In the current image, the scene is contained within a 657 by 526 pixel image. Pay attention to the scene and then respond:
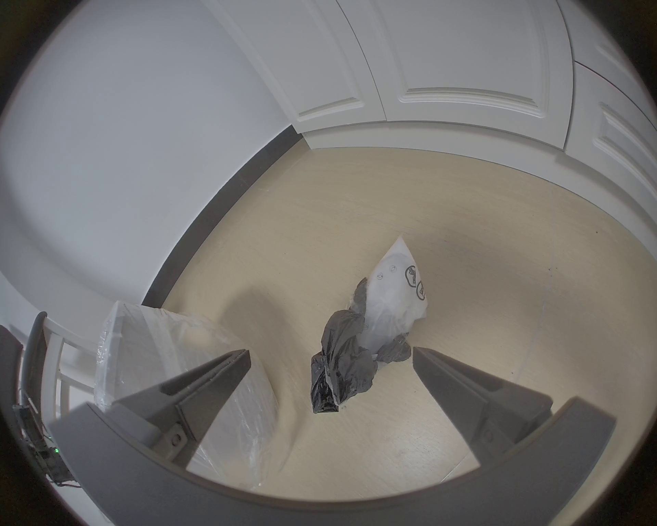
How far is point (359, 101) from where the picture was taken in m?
0.353

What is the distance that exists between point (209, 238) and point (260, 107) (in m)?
0.642

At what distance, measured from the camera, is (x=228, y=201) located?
28.30 inches

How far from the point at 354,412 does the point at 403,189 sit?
406 mm

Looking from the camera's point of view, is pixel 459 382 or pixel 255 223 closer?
pixel 459 382

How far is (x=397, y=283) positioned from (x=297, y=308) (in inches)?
7.67

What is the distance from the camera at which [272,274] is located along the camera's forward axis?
38.8 centimetres

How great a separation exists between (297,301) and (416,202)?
11.71 inches

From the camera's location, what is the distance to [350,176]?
0.448 m

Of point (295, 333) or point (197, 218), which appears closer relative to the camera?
point (295, 333)

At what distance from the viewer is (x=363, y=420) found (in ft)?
0.591

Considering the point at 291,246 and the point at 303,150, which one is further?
the point at 303,150

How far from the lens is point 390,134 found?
401 mm

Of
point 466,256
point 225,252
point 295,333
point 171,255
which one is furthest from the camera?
point 171,255

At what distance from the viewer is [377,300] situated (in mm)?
186

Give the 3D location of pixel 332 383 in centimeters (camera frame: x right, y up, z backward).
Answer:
(0.3, -8.9, -11.6)

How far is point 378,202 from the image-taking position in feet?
1.172

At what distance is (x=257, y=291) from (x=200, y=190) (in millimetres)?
582

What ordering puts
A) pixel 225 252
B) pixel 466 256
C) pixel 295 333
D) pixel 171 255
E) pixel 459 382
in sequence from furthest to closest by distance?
pixel 171 255 > pixel 225 252 > pixel 295 333 > pixel 466 256 > pixel 459 382

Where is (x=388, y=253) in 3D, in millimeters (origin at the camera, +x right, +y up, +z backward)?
(70, 12, -201)

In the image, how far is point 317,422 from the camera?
201 millimetres

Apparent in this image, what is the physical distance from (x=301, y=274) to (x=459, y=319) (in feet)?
0.914

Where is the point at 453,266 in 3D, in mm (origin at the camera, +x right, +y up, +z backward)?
(185, -3, -230)
